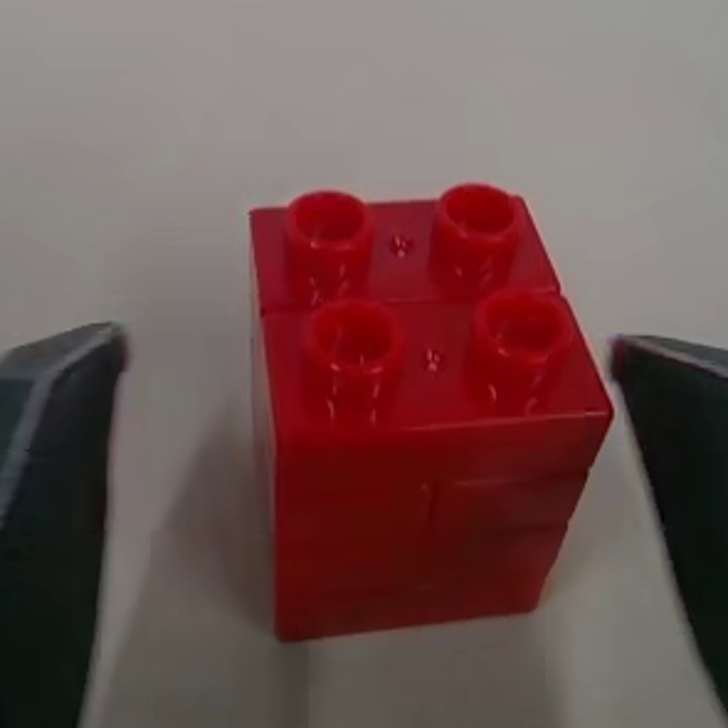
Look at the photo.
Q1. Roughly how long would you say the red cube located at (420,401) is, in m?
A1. 0.048 m

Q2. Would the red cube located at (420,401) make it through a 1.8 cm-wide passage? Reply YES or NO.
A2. NO

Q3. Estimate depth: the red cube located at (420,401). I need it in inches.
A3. 3.4 in

